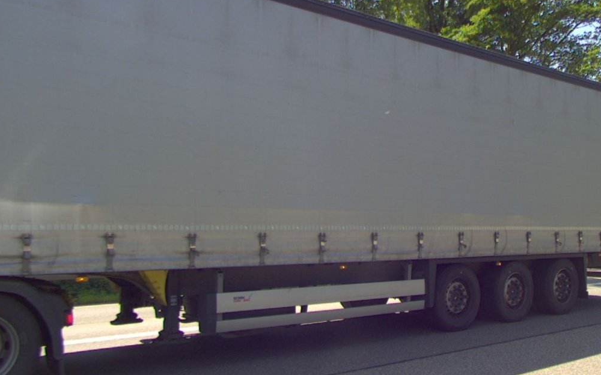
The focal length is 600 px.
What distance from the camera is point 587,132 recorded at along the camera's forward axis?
32.9ft

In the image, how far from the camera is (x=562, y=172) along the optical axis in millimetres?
9586

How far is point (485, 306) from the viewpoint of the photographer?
8.59 metres

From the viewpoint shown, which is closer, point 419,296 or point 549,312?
point 419,296

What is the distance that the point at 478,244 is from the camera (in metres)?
8.38

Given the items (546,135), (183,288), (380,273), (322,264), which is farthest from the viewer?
(546,135)

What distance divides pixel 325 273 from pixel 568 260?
4747 millimetres

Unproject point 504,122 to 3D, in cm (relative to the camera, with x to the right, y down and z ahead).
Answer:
(311, -96, 883)

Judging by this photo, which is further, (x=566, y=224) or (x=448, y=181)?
(x=566, y=224)

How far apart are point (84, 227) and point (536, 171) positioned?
6763 mm

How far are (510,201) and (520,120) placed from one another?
126cm

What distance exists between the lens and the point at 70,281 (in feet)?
19.7

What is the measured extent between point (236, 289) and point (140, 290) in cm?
165

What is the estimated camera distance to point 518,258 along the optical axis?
29.3ft

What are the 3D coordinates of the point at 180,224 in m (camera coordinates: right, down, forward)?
(-1.15, 0.36, 6.01)

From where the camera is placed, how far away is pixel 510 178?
8.84 meters

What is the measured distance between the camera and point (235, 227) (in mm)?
6333

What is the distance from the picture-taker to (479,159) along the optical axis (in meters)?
8.49

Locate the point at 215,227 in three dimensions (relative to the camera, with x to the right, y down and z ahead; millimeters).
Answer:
(-850, 397, 6218)

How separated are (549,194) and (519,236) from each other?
3.34 ft

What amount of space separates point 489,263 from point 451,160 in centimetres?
216

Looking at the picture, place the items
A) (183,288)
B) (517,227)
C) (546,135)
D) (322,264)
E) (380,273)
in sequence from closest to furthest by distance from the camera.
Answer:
(183,288), (322,264), (380,273), (517,227), (546,135)

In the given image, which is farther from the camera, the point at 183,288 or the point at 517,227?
the point at 517,227
